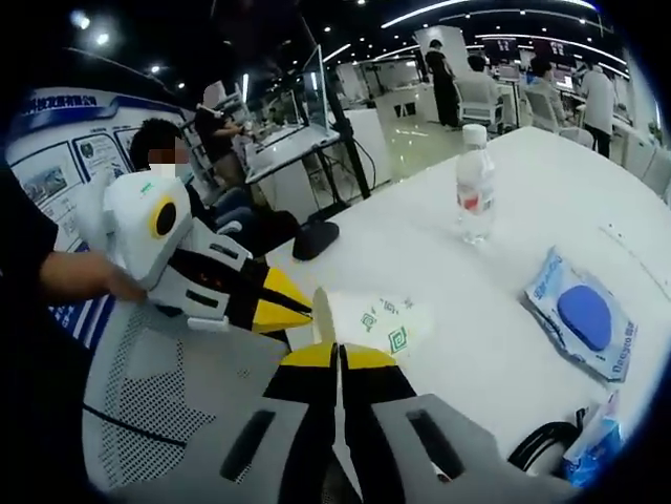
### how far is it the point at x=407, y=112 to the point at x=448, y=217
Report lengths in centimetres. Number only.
489.1

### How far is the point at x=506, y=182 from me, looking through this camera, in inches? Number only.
15.1

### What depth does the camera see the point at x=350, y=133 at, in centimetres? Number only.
67.8

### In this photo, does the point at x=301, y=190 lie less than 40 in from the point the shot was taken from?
no

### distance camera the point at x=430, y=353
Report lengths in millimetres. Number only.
215

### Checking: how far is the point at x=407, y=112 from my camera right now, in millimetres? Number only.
4072

